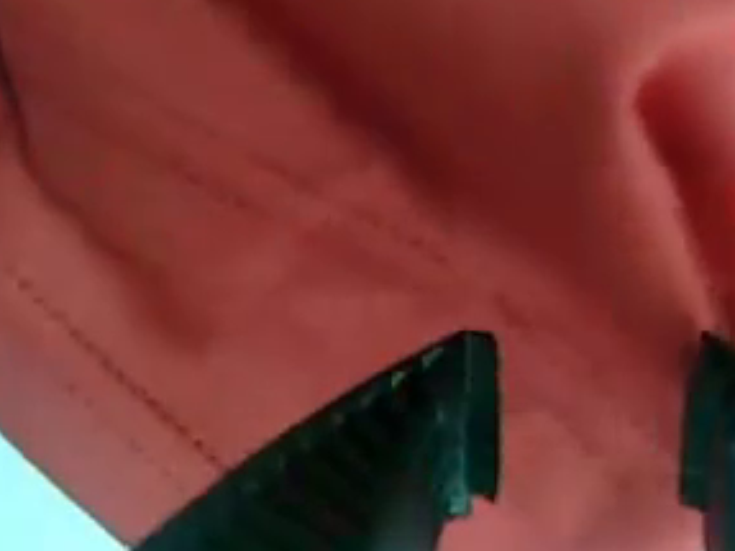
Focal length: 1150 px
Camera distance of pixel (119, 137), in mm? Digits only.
149
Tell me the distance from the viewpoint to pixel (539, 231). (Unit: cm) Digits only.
14.9
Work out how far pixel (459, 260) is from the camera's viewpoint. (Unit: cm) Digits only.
15.3
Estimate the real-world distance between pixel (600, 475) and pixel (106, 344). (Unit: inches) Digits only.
2.7
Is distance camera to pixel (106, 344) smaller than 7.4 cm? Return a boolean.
False
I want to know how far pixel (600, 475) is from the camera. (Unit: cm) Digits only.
16.3
